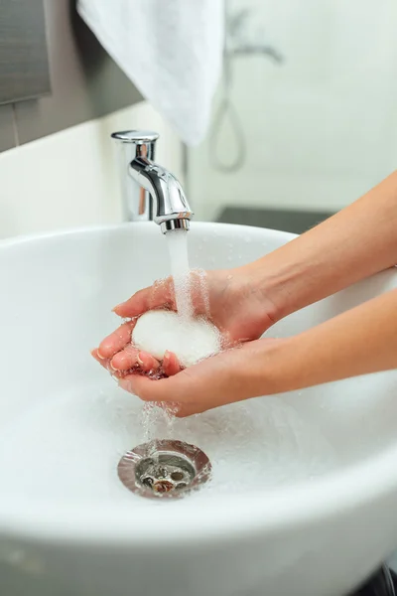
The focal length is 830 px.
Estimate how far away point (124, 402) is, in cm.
70.9
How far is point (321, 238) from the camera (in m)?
0.698
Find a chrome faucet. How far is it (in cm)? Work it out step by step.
Pixel: (149, 184)
Opposite edges: (123, 131), (172, 228)
Size in pixels = √((172 - 123)² + (228 - 131)²) = 109 px
Physical size ≈ 9.8 cm
Distance = focal length · physical size / size in pixels = 830 · 9.8 / 109 = 74.6 cm
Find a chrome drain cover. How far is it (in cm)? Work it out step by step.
Pixel: (164, 469)
Opposite edges: (117, 471), (210, 467)
Size in pixels = √((210 - 117)² + (471 - 467)²) = 93 px
Physical size ≈ 7.3 cm
Distance = focal length · physical size / size in pixels = 830 · 7.3 / 93 = 65.2 cm
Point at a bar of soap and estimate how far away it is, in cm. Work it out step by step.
Pixel: (176, 336)
Opposite edges: (134, 329), (220, 346)
Size in pixels = √((220 - 134)² + (346 - 329)²) = 88 px
Physical size ≈ 7.1 cm
Distance = focal length · physical size / size in pixels = 830 · 7.1 / 88 = 67.0 cm
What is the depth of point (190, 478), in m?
0.638
